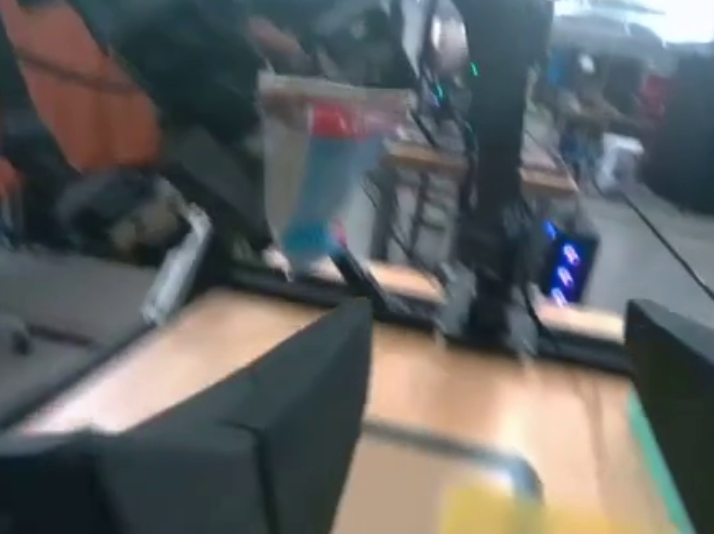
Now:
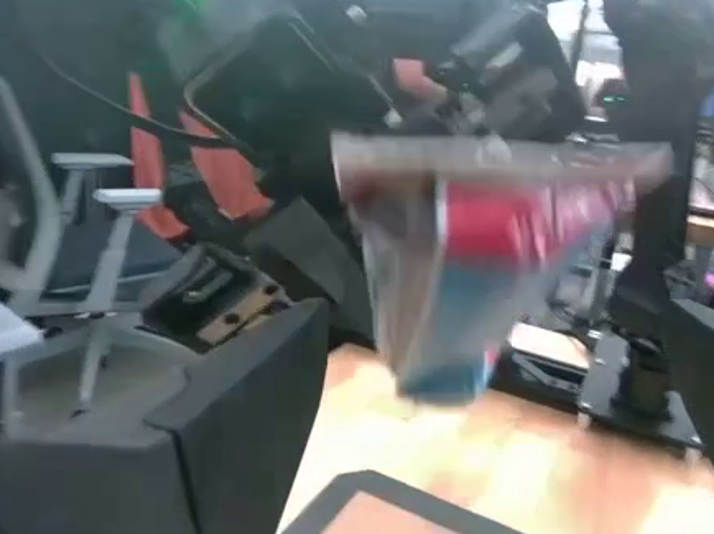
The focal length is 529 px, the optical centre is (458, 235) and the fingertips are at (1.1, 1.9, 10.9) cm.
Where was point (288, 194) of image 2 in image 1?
[190, 125]
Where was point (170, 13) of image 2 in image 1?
out of view
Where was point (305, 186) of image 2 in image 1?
[202, 119]
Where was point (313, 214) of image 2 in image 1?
[211, 141]
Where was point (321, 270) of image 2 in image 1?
[220, 184]
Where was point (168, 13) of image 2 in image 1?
out of view
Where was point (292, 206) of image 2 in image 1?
[194, 132]
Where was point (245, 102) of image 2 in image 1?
[155, 55]
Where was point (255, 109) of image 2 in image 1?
[163, 60]
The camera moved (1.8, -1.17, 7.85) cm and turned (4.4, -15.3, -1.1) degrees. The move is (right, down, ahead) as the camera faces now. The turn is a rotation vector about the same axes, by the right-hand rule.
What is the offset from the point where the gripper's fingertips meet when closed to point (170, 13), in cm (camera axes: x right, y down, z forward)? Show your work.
In image 1: out of view, so can't triangulate
Depth ≈ 21.1 cm
Right of the camera ≈ -11.6 cm
Down from the camera ≈ -9.0 cm
Offset = (right, down, depth) - fingertips = (-11.6, -9.0, 21.1) - (1.1, 1.9, 10.9) = (-12.7, -10.9, 10.2) cm
Would closing now pinch that exact spot? no
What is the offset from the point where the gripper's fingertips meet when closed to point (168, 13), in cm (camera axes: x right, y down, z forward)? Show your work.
In image 1: out of view, so can't triangulate
Depth ≈ 21.1 cm
Right of the camera ≈ -11.7 cm
Down from the camera ≈ -9.0 cm
Offset = (right, down, depth) - fingertips = (-11.7, -9.0, 21.1) - (1.1, 1.9, 10.9) = (-12.8, -10.9, 10.2) cm
Would closing now pinch that exact spot? no
